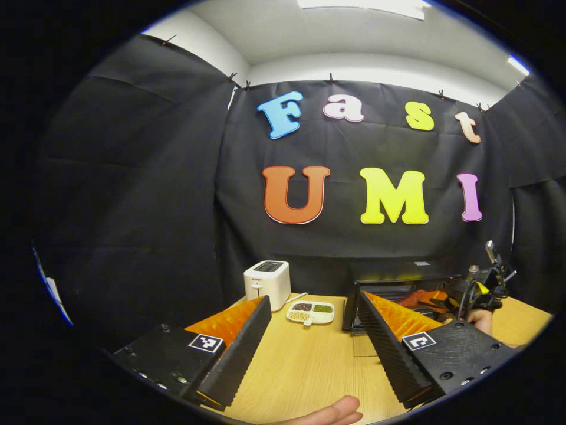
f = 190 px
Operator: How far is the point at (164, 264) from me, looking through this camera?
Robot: 62.4 cm
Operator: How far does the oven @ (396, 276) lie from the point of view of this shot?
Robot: 38.7 cm
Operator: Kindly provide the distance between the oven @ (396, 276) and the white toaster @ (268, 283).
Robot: 36.7 cm
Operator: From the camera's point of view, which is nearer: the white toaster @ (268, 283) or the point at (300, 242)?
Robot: The white toaster @ (268, 283)
